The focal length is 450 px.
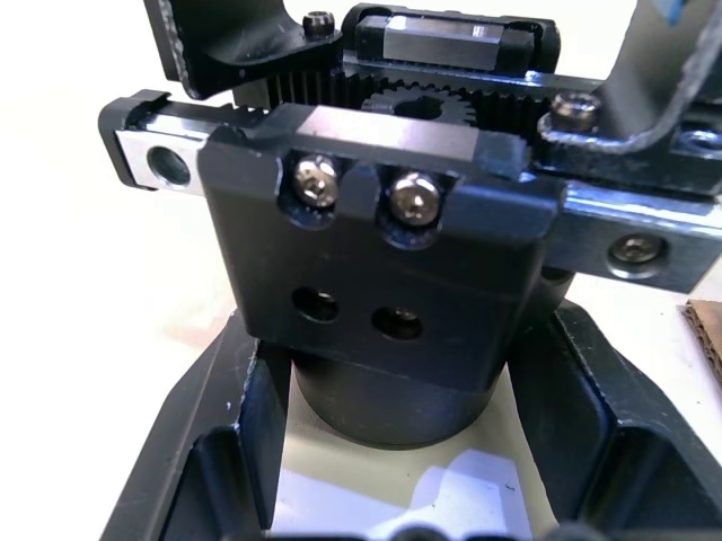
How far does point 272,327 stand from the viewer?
6.4 centimetres

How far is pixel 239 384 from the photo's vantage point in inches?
2.51

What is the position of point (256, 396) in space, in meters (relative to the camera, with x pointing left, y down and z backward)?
(0.015, 0.019, -0.065)

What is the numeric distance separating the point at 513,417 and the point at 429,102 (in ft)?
0.224

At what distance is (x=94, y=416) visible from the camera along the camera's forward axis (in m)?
0.095

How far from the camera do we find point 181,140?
6.1 cm

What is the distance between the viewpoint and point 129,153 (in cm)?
6.5

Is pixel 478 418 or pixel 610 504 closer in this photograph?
pixel 610 504

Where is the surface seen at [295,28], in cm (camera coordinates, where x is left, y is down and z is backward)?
(1.1, -3.9, -7.1)

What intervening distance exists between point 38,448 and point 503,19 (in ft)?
0.396

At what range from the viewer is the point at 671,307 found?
0.372ft

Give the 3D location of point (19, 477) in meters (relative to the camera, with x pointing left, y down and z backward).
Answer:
(0.068, 0.041, -0.087)

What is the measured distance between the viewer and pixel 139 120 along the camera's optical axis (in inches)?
2.53

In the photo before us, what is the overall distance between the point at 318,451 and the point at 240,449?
0.035m

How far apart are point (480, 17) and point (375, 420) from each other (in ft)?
0.234

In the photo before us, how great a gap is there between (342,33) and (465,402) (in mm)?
68

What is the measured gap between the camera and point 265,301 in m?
0.061

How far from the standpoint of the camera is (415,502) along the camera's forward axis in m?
0.086

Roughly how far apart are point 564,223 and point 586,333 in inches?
0.97

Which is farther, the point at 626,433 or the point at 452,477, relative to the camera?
the point at 452,477

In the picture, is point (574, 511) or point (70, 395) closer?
point (574, 511)
